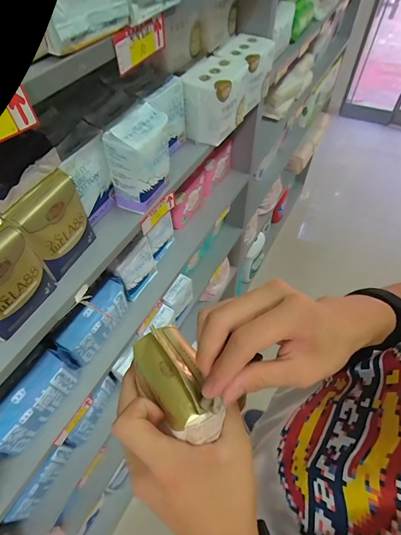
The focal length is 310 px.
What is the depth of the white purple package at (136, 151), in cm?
46.9
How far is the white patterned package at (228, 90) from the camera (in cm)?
63.4
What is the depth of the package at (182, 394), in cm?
25.6
